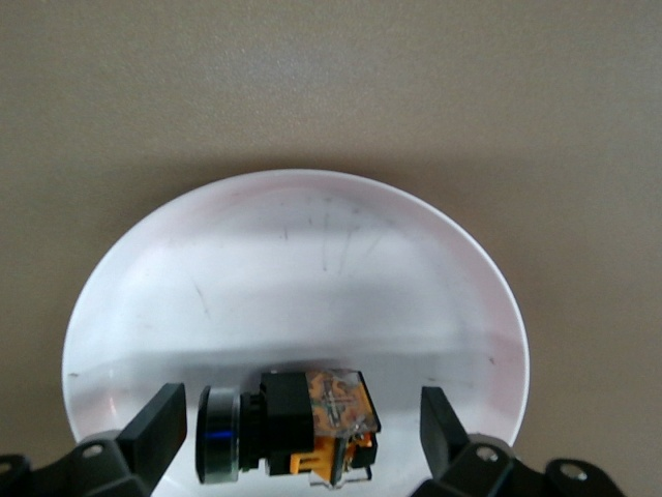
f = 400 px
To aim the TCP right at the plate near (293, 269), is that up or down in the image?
up
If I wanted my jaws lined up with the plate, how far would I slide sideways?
left 0.006m
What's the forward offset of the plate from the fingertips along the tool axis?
0.005m
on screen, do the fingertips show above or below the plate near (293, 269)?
below
